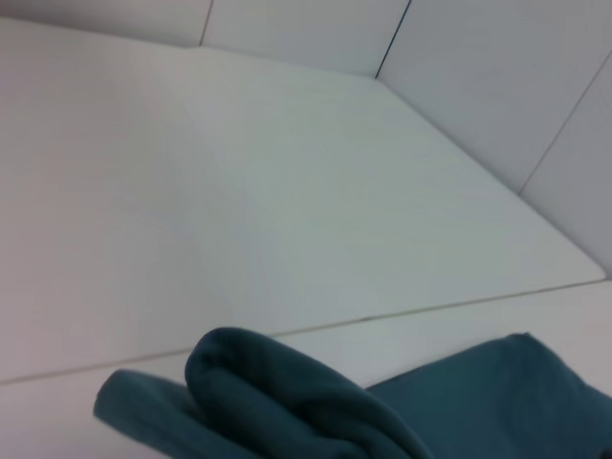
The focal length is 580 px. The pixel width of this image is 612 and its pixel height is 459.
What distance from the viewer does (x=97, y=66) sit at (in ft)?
2.42

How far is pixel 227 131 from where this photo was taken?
731mm

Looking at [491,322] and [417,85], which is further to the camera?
[417,85]

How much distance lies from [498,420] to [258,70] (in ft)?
2.18

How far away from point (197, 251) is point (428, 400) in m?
0.23

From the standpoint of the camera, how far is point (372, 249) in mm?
635

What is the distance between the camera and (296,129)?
81.7 centimetres

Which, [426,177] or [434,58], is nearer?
[426,177]

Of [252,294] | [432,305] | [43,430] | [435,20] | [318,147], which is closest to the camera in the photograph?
[43,430]

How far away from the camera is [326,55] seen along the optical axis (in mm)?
1071

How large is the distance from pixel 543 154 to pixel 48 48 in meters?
0.72

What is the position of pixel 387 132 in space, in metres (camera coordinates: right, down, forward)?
(0.142, -0.163, 0.944)

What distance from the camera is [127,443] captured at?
352 mm

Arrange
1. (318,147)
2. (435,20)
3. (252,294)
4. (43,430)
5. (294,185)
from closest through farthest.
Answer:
1. (43,430)
2. (252,294)
3. (294,185)
4. (318,147)
5. (435,20)

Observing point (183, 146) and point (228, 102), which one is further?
point (228, 102)

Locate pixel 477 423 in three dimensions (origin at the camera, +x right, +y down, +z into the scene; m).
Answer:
(0.143, 0.153, 0.472)

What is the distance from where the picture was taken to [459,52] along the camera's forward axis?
1016 mm

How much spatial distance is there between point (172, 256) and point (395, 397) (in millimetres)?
218

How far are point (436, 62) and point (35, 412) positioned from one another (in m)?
0.91

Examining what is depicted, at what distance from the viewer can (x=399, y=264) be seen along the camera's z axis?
2.068 feet

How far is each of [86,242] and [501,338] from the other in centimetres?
40.4

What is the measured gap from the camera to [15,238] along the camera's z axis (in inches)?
17.76

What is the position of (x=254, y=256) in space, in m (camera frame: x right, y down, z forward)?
(-0.042, 0.022, 0.544)
